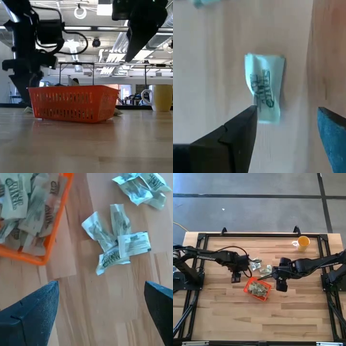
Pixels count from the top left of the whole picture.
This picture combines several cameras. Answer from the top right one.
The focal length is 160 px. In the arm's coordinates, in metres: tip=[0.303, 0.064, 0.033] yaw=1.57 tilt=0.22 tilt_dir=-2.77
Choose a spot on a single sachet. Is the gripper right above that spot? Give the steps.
Single sachet: at (266, 115)
Going straight down, the gripper lands at: (289, 102)
Gap right in the image ≈ -0.021 m
Gap up in the image ≈ -0.011 m
Image right, in the arm's axes = (cos(yaw), sin(yaw)) = (cos(1.57), sin(1.57)) = (0.001, 1.000)
Image up, in the arm's axes = (-sin(yaw), cos(yaw)) = (-1.000, 0.001)
Move = gap right × image right + gap up × image up = -0.021 × (0.001, 1.000) + (-0.011) × (-1.000, 0.001) = (0.011, -0.021) m
Target = tip + move = (0.303, 0.064) + (0.011, -0.021) = (0.314, 0.043) m
Distance to move = √(0.011² + (-0.021)²) = 0.024 m
Lined up (within 0.02 m)? 0.024 ≥ 0.02, so no
